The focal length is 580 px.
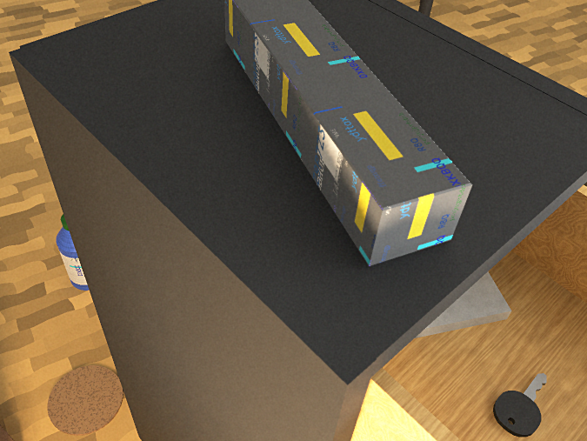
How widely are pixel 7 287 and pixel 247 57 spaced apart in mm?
769

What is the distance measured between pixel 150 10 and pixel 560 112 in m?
0.279

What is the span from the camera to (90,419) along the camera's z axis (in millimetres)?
803

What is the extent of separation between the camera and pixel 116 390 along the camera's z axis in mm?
833

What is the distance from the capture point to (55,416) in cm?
80.3

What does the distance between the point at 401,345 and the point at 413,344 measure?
122 millimetres

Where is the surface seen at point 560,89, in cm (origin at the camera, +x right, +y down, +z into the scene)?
(16.8, -8.3, 36.4)

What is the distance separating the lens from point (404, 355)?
1.174 ft

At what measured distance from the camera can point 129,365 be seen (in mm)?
576

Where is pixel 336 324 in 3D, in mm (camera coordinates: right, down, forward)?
(18, 42, 238)

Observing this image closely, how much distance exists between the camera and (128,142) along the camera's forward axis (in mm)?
306

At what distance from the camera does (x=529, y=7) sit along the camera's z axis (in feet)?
5.599

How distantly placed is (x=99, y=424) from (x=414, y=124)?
0.698 meters

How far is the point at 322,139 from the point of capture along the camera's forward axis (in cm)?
27.1

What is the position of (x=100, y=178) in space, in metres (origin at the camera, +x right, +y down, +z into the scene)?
(-0.113, -0.024, 0.338)

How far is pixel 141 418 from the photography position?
2.269 feet
